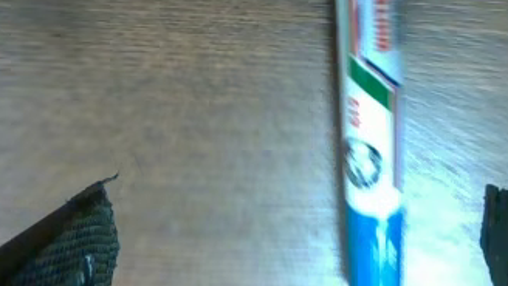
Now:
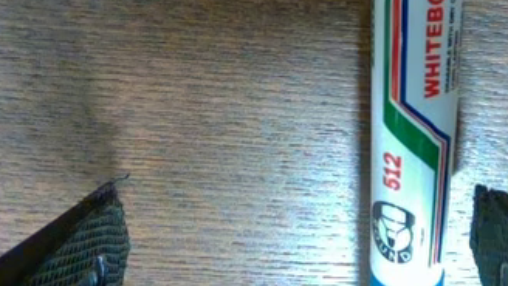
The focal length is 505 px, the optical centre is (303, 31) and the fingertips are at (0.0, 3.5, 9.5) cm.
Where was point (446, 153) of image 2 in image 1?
[400, 99]
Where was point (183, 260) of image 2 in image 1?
[192, 204]
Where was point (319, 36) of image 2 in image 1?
[298, 12]
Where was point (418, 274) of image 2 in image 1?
[383, 200]
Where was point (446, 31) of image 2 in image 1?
[389, 0]
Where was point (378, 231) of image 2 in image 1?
[348, 163]
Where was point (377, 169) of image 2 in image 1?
[346, 113]
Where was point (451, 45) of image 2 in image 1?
[394, 12]
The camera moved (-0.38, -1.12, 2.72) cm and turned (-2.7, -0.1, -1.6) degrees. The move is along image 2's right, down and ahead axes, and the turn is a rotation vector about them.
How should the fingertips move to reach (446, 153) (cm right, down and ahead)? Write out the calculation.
Same point in image 1: (400, 99)
Lens distortion: small
With the camera's turn undone = (400, 99) rotated by (2.7, 0.1, 1.6) degrees = (399, 78)
Shift in y = 78 − 153 = -75 px
Pixels from centre = 78 − 31 = 47 px
Depth = (focal length × move down − pixels from centre × move ahead) / shift = (505 × (-1.12) − 47 × 2.72) / (-75) = (-565.6 − 127.84) / (-75) = -693.44 / (-75) = 9.2 cm
Right of the camera = (x − centre x) × depth / focal length = (446 − 303) × 9.2 / 505 = 2.6 cm
Down from the camera = (y − centre y) × depth / focal length = (153 − 31) × 9.2 / 505 = 2.2 cm
Offset = (right, down, depth) − fingertips = (2.6, 2.2, 9.2) − (0.0, 3.5, 9.5) = (2.6, -1.3, -0.3) cm
Between the fingers? maybe
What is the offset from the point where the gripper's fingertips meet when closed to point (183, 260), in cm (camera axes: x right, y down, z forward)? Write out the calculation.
Same point in image 1: (192, 204)
Lens distortion: small
With the camera's turn undone = (192, 204) rotated by (2.7, 0.1, 1.6) degrees = (190, 175)
Shift in y = 175 − 260 = -85 px
Pixels from centre = 175 − 31 = 144 px
Depth = (focal length × move down − pixels from centre × move ahead) / shift = (505 × (-1.12) − 144 × 2.72) / (-85) = (-565.6 − 391.68) / (-85) = -957.28 / (-85) = 11.3 cm
Right of the camera = (x − centre x) × depth / focal length = (183 − 303) × 11.3 / 505 = -2.7 cm
Down from the camera = (y − centre y) × depth / focal length = (260 − 31) × 11.3 / 505 = 5.1 cm
Offset = (right, down, depth) − fingertips = (-2.7, 5.1, 11.3) − (0.0, 3.5, 9.5) = (-2.7, 1.6, 1.8) cm
Between the fingers? no
